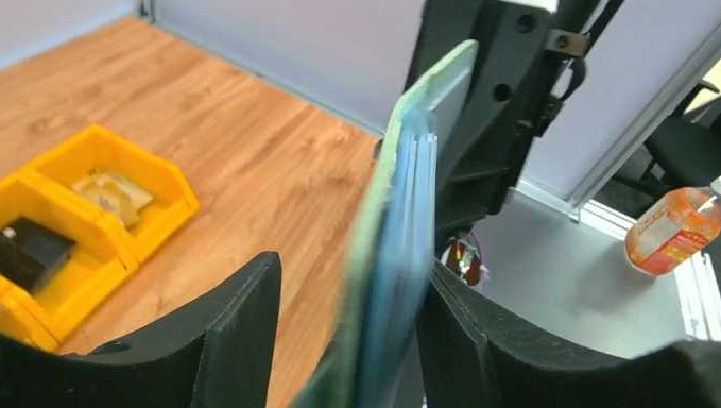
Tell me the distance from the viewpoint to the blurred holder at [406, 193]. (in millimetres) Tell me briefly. Roughly 116 mm.
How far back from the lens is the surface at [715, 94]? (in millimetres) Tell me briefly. Looks like 2294 mm.
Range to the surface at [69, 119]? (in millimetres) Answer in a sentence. The camera is 709 mm from the surface at [69, 119].
